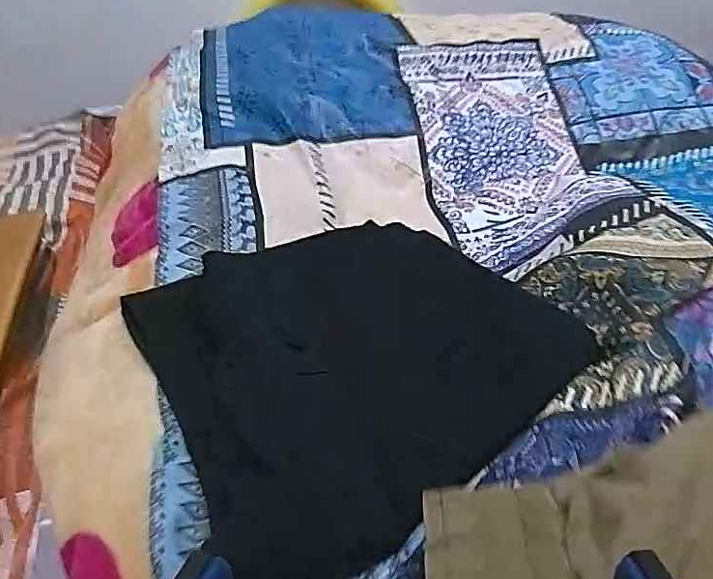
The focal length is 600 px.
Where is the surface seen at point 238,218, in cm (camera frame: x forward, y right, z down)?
(47.6, -9.6, -5.9)

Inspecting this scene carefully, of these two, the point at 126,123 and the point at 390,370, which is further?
the point at 126,123

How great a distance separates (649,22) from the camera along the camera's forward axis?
1.388 meters

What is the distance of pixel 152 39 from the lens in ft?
4.146

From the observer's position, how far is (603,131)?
58.7cm

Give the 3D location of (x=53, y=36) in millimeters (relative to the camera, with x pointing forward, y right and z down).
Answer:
(1195, -721, -630)

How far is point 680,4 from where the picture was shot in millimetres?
1345

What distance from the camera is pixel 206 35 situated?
64.5 cm

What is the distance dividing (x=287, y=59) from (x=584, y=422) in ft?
1.572

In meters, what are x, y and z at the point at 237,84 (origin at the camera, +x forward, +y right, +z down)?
(0.575, -0.123, -0.211)

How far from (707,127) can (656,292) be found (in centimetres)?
35.5

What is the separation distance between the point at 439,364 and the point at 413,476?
85 mm

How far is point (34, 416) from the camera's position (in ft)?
1.142

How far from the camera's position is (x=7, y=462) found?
383 mm

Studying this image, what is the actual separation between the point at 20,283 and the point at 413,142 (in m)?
0.392

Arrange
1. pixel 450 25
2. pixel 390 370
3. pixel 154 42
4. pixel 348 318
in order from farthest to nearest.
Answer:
pixel 154 42, pixel 450 25, pixel 348 318, pixel 390 370

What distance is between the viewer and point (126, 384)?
36.9 cm

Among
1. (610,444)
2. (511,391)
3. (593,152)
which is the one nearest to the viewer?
(610,444)

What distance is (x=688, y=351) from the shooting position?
28.4 cm

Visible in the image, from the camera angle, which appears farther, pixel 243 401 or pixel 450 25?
pixel 450 25

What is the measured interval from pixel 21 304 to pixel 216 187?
21.2cm

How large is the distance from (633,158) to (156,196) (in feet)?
1.537

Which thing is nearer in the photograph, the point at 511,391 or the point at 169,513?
the point at 169,513
